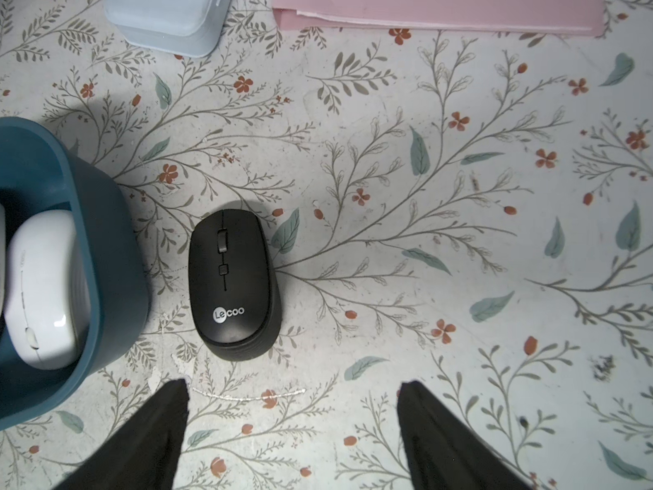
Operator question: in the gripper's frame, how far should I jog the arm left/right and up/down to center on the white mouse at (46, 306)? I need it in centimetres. It's 17.2cm left and 3.8cm down.
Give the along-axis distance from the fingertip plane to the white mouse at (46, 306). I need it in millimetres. Around 87mm to go.
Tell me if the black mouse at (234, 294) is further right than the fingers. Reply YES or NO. NO
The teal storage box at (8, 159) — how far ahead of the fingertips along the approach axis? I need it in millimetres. About 133mm, forward only.
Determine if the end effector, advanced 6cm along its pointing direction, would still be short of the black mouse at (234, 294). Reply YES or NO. YES
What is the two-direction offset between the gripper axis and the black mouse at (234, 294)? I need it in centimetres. The gripper should go 4.1cm left and 2.3cm down.
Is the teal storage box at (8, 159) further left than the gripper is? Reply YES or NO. YES
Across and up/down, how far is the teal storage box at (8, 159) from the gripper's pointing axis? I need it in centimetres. Move 20.3cm left and 4.6cm up.
